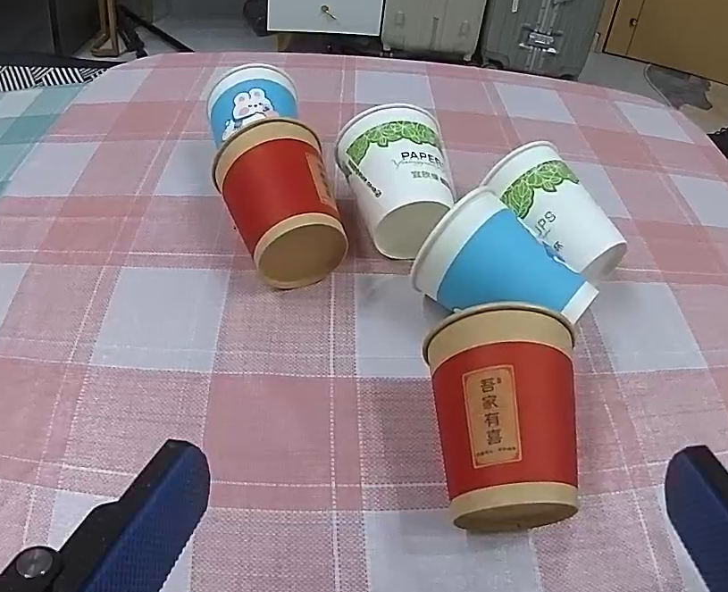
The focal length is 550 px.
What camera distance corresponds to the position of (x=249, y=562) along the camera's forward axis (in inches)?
8.38

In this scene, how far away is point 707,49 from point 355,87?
2284mm

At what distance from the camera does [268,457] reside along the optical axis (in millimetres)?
249

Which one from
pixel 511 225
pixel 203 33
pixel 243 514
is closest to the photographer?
pixel 243 514

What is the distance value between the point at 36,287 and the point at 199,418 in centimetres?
15.2

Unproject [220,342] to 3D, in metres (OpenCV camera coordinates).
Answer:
(-0.079, 0.025, 0.292)

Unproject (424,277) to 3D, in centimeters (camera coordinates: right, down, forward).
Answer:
(3.2, -1.0, 28.9)

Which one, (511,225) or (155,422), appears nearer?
(155,422)

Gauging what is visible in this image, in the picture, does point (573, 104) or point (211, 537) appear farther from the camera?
point (573, 104)

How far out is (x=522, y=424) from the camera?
0.666 ft

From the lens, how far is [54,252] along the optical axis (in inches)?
13.03

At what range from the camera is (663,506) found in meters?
0.235

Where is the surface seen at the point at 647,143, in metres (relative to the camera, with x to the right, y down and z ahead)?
(0.289, -0.160, 0.500)

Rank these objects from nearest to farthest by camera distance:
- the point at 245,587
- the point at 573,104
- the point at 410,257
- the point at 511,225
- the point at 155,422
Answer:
the point at 245,587, the point at 155,422, the point at 511,225, the point at 410,257, the point at 573,104

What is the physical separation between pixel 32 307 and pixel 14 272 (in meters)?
0.041

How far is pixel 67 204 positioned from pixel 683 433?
438 mm

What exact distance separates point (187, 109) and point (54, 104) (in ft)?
1.105

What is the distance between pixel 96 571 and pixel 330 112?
1.475 ft

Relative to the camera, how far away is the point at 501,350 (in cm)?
21.9

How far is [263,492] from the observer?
0.775 ft

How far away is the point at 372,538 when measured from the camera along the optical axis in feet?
0.738

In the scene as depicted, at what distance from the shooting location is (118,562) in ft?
0.252

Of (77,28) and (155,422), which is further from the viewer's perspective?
(77,28)
